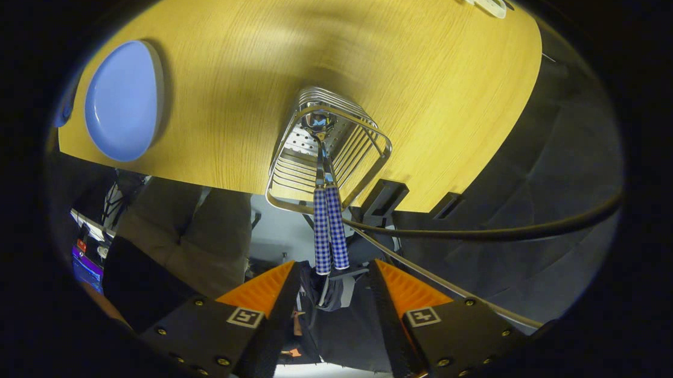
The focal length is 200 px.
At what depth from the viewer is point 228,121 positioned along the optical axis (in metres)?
0.203

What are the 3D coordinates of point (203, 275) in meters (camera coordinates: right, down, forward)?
(-0.268, 0.201, 0.293)

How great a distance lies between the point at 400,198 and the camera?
1.090ft

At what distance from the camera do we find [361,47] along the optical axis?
0.154 metres

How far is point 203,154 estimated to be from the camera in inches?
9.19

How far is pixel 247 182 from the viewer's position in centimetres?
28.8

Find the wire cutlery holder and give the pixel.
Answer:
[332, 148]

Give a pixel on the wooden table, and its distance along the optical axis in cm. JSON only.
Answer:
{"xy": [428, 96], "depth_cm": 20.5}

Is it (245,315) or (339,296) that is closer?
(245,315)

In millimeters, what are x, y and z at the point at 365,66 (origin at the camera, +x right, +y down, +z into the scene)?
(31, -152, 172)

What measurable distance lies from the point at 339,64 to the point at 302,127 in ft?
0.312

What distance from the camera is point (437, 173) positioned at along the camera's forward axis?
1.061 ft

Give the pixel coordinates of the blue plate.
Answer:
(123, 100)

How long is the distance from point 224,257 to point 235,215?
15.7cm

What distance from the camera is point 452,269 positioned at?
0.702 metres

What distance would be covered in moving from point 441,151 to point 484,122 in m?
0.100

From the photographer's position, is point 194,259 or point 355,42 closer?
point 355,42

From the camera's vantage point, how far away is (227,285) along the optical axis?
0.320 m

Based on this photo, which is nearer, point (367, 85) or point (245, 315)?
point (245, 315)

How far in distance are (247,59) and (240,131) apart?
10.5cm

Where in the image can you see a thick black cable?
(489, 235)
